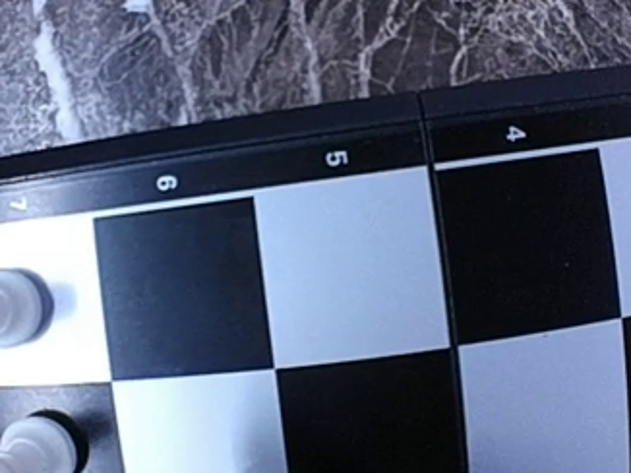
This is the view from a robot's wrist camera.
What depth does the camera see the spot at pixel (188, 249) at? ~0.120 metres
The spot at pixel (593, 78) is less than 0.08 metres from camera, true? Nope
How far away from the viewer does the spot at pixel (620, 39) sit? ~0.131 metres
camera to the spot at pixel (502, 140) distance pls ~0.117 metres
